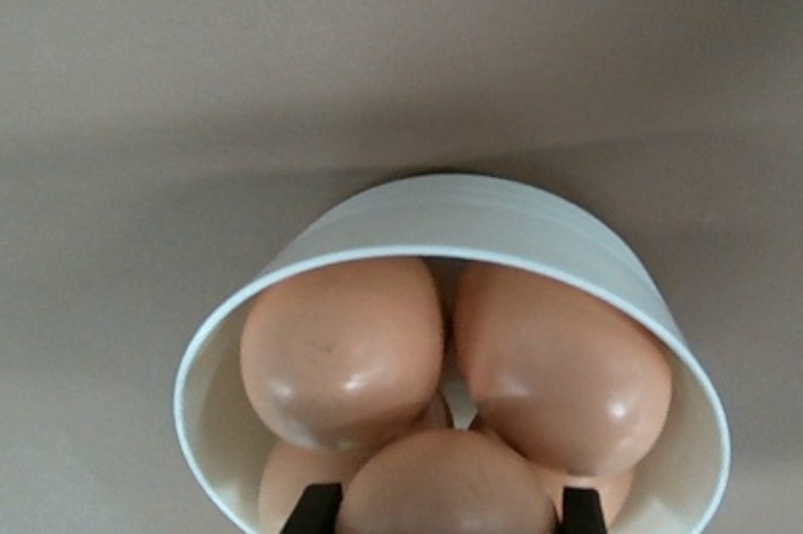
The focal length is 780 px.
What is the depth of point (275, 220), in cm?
19.0
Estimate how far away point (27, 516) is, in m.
0.275
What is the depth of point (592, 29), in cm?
15.8
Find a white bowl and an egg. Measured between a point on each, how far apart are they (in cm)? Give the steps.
White bowl: at (446, 214), depth: about 15.2 cm
Egg: at (571, 383), depth: about 14.8 cm
Offset in the image plane: about 4.0 cm
Depth offset = 15.2 - 14.8 = 0.4 cm
Distance = sqrt(offset in the image plane^2 + depth offset^2) = sqrt(4.0^2 + 0.4^2) = 4.0 cm
